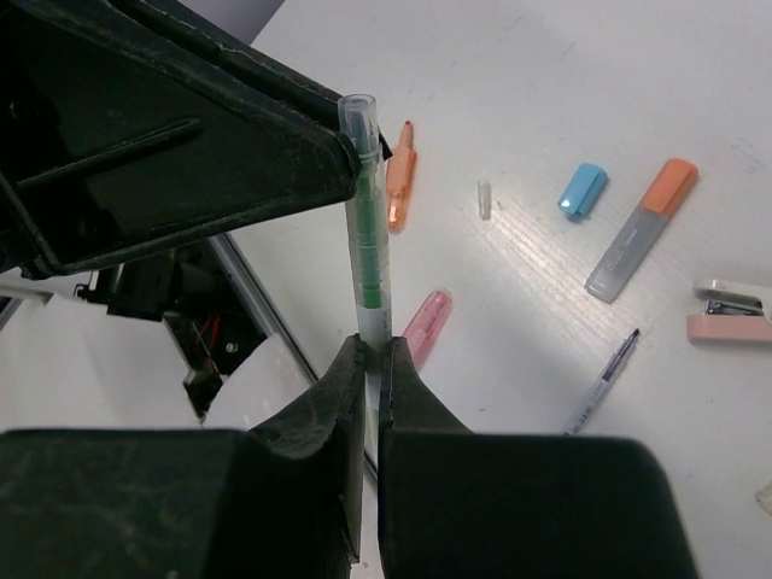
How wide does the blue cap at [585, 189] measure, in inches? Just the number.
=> 1.0
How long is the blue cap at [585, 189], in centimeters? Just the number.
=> 4.7
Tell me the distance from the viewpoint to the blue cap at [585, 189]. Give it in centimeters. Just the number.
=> 37.3
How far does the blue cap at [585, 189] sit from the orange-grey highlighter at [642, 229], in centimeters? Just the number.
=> 5.3
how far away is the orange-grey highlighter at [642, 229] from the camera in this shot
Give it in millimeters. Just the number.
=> 352
